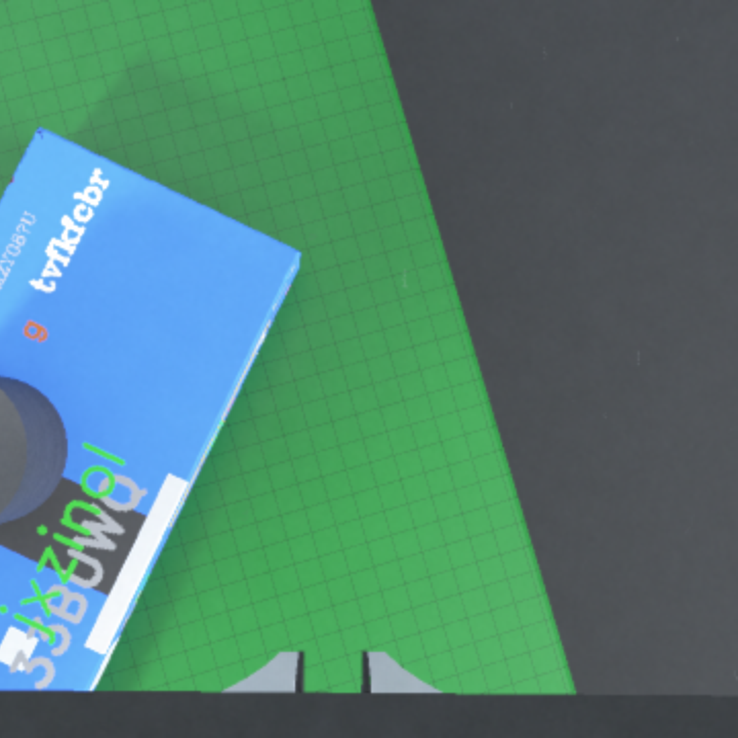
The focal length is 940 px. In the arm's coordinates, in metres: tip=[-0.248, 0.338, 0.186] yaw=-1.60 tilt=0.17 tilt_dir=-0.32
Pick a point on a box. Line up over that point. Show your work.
Box: at (134, 408)
Where the gripper would land: (309, 543)
Error right in the image: about -0.057 m
Error up in the image: about 0.045 m
Image right, in the arm's axes = (cos(yaw), sin(yaw)) = (cos(-1.60), sin(-1.60)) = (-0.029, -1.000)
Image up, in the arm's axes = (-sin(yaw), cos(yaw)) = (1.000, -0.029)
Move = error right * image right + error up * image up = -0.057 * (-0.029, -1.000) + 0.045 * (1.000, -0.029) = (0.047, 0.056) m
Goal = tip + move = (-0.248, 0.338) + (0.047, 0.056) = (-0.201, 0.394) m
Distance to move = sqrt(0.047^2 + 0.056^2) = 0.073 m
Lined up before moving (within 0.02 m)? 0.073 >= 0.02, so no
